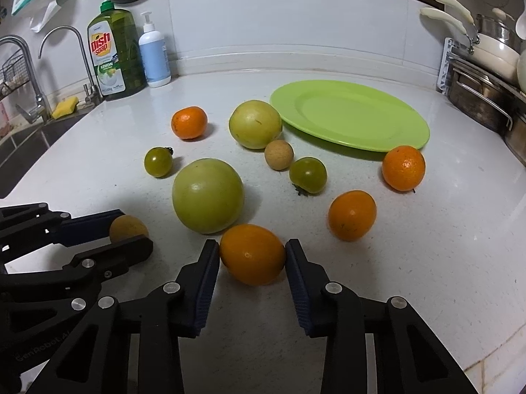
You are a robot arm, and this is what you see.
Operator: If a hand at the photo's centre reaches for the green plate near (347, 113), does it go right or left?
A) right B) left
Robot: A
Operator: If the photo were mistakenly rotated 180 degrees and then flipped left-to-right, which side of centre would the green plate near (347, 113) be on, left or right?
A) right B) left
Robot: A
